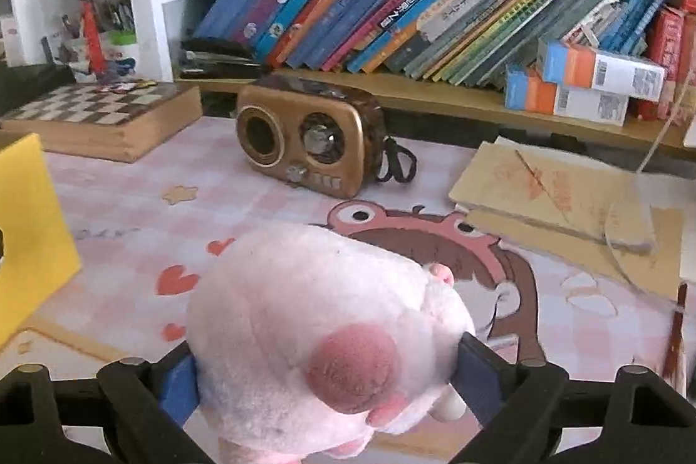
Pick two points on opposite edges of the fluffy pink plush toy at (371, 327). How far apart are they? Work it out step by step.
Physical span: about 7.3 cm
Edge pixels: (196, 365), (466, 307)
Apparent span = sqrt((466 - 196)^2 + (365 - 307)^2) = 276 px
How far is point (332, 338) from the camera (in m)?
0.103
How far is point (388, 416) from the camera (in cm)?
11.0
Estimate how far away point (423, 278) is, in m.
0.123
